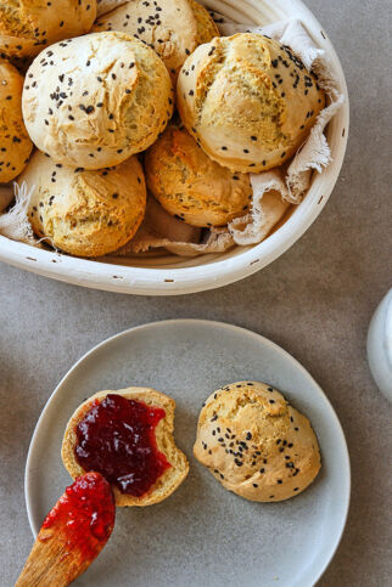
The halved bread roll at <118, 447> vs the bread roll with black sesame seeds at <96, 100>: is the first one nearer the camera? no
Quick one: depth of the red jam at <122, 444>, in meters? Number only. 0.553
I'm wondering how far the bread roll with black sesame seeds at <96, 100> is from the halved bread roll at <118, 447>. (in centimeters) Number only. 21.8
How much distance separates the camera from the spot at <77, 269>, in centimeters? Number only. 49.5
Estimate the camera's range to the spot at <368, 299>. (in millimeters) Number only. 589
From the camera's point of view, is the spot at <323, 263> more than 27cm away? yes
